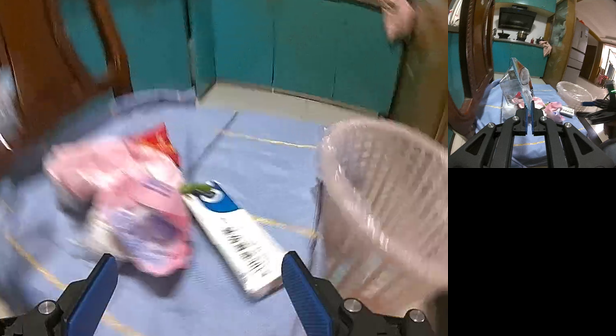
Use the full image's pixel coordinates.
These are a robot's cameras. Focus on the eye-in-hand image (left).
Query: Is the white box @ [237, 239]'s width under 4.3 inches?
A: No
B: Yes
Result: B
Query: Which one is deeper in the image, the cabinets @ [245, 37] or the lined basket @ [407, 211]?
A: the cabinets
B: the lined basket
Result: A
